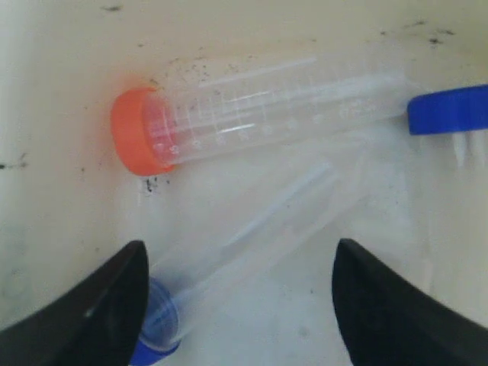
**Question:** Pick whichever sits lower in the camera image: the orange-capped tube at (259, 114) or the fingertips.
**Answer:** In the camera image, the fingertips appear lower than the orange-capped tube at (259, 114).

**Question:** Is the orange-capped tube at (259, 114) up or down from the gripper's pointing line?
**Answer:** It's up.

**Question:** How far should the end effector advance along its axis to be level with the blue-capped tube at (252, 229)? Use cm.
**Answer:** The blue-capped tube at (252, 229): 4.0 centimeters.

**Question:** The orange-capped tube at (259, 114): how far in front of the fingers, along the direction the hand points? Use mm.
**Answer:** Close to 46 millimeters.

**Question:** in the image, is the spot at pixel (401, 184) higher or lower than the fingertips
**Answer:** In the image, the spot at pixel (401, 184) appears higher than the fingertips.

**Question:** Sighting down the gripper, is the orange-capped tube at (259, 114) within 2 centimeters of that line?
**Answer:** no

